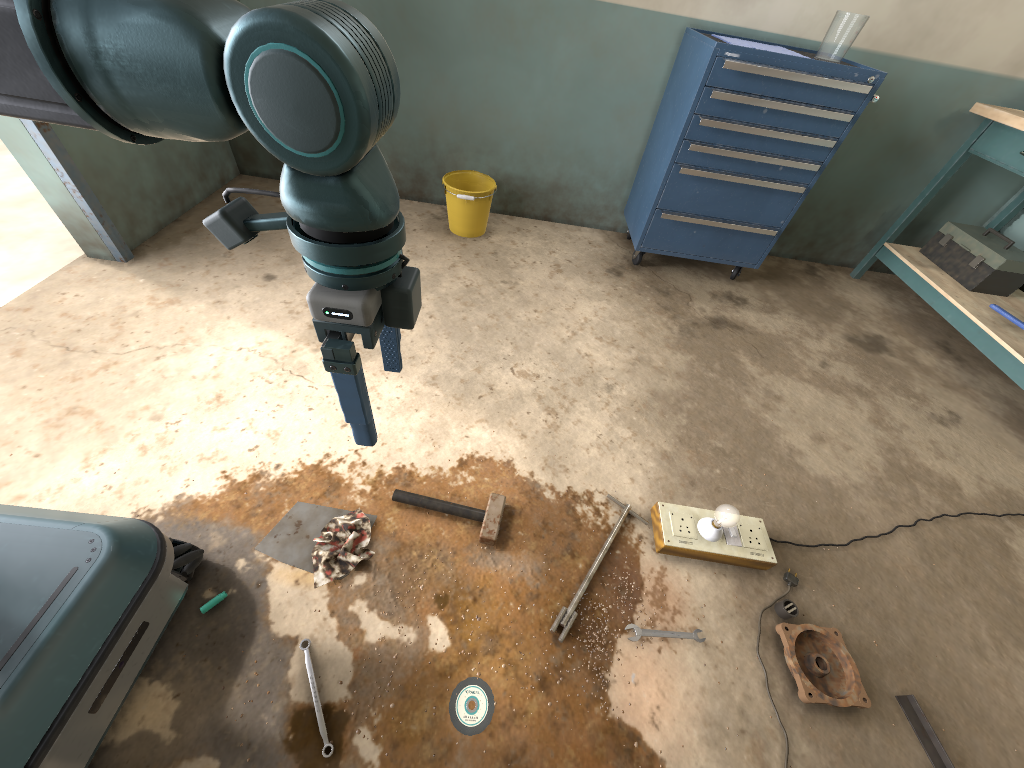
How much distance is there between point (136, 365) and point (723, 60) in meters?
2.386

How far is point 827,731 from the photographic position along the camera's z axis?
898 millimetres

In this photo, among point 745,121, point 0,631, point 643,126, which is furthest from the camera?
point 643,126

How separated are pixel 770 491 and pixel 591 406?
0.651 m

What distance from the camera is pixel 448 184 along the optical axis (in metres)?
2.127

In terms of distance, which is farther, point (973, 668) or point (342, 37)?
point (973, 668)

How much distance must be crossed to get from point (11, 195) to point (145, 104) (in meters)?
2.949

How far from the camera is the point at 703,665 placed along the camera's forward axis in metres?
0.955

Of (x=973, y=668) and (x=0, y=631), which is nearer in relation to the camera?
(x=0, y=631)

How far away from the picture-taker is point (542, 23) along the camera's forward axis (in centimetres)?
178.6

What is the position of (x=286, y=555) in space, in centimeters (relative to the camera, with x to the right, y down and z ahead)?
(-57.2, 43.5, 99.8)

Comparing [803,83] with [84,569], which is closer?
[84,569]

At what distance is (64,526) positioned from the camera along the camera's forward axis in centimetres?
74.8

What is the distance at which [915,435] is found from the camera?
158.7 centimetres

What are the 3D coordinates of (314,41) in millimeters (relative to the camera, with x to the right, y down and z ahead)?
(-80, -139, 160)

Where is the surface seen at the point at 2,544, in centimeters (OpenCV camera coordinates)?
(-92.7, 29.2, 71.5)

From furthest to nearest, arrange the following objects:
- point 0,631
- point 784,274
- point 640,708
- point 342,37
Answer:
1. point 784,274
2. point 640,708
3. point 0,631
4. point 342,37

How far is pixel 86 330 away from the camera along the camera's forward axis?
1405 mm

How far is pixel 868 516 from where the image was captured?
1301mm

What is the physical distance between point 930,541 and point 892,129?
6.672 feet

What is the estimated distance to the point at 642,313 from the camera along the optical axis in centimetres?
191.7

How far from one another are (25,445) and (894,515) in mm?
2667

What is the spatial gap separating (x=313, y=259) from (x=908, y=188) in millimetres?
3216
